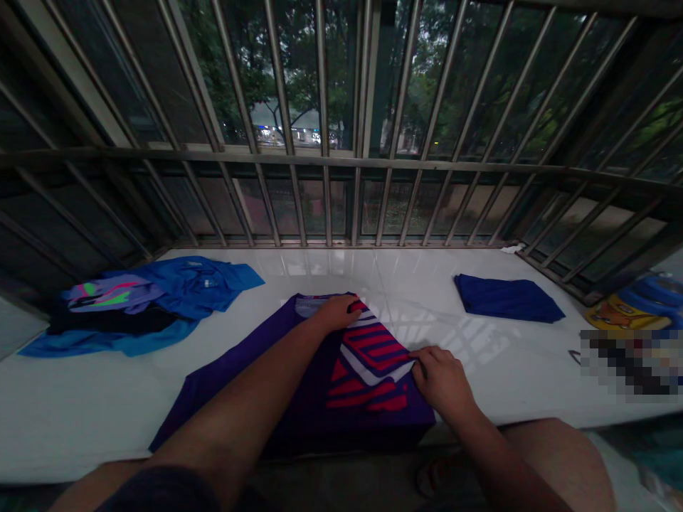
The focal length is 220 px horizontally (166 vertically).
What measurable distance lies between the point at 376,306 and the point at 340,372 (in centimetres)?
76.7

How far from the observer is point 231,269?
75.6 cm

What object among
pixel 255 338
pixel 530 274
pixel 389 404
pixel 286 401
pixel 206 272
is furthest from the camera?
pixel 530 274

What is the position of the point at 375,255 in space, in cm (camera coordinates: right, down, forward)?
(15.7, -0.5, 97.6)

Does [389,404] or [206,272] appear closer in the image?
[389,404]

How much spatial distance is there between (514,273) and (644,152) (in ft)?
1.906

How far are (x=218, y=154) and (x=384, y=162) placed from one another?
1.562 feet

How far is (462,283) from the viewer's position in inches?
26.97

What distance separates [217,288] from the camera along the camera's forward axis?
0.695 m

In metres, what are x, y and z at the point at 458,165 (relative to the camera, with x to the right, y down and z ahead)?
(0.370, -0.377, 0.644)

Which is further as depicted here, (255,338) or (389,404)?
(255,338)

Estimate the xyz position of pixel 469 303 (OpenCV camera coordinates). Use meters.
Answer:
(0.385, 0.185, 0.628)

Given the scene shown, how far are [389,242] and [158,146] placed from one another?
0.832 m

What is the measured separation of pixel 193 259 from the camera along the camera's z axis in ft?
2.443

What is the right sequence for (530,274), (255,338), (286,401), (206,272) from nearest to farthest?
(286,401) < (255,338) < (206,272) < (530,274)

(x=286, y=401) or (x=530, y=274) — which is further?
(x=530, y=274)

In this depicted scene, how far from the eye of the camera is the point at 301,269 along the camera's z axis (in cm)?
105.2

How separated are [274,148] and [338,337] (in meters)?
0.715

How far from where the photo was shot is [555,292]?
27.35 inches

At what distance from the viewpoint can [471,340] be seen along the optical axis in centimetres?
135.3

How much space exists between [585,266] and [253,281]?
3.567 ft

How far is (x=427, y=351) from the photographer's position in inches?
18.54

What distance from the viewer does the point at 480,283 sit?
0.678 metres
